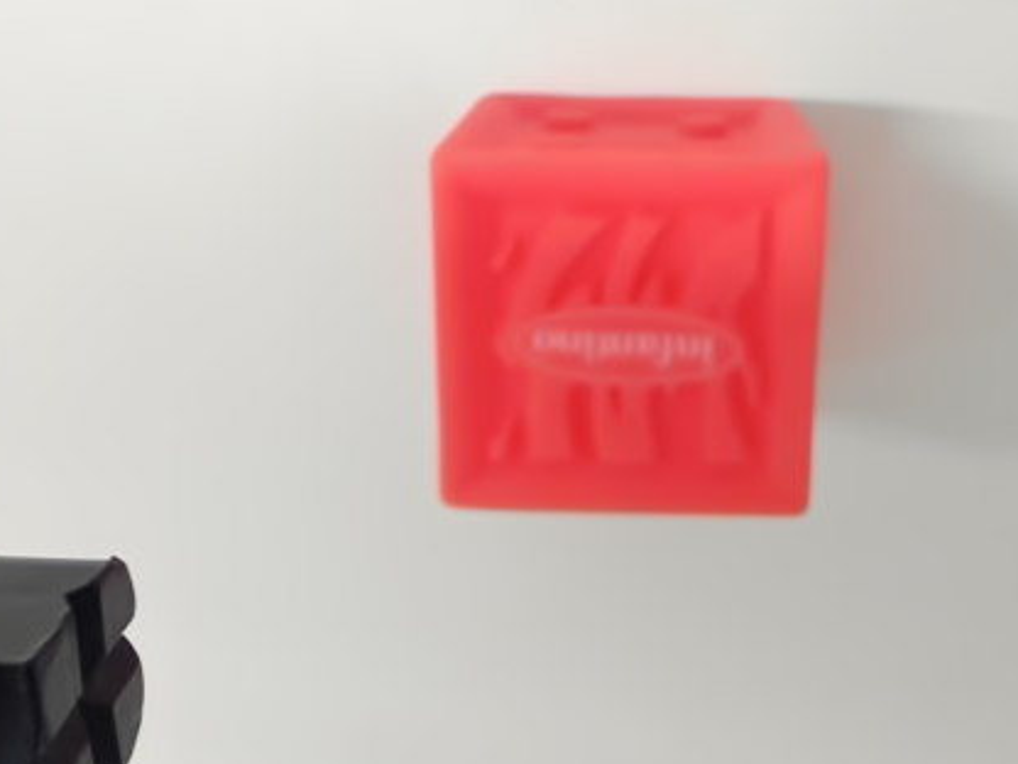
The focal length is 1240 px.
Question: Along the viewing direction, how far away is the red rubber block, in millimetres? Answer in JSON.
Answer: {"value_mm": 171}

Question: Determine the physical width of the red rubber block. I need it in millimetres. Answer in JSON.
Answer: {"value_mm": 53}

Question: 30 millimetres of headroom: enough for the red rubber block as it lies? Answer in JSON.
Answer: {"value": false}

